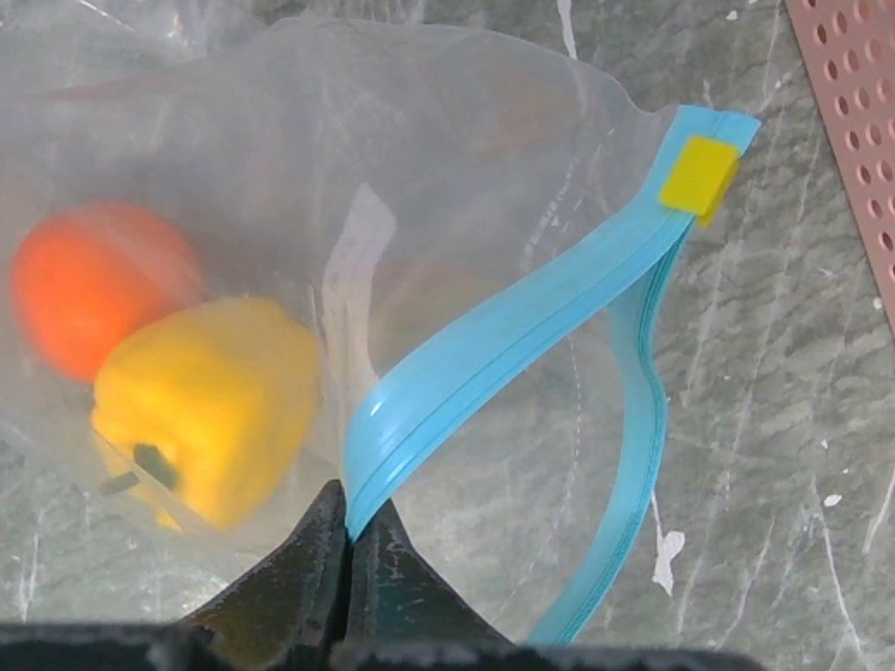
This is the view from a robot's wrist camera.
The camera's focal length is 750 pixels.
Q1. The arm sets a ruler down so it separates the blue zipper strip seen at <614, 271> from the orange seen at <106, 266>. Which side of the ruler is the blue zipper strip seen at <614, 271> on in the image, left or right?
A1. Right

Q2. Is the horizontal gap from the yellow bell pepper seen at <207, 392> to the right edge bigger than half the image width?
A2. Yes

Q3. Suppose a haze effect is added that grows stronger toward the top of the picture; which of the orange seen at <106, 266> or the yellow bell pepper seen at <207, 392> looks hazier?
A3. The orange

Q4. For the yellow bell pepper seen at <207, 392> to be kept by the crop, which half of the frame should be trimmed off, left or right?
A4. Right

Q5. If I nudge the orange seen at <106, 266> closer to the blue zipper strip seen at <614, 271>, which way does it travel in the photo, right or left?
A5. Right

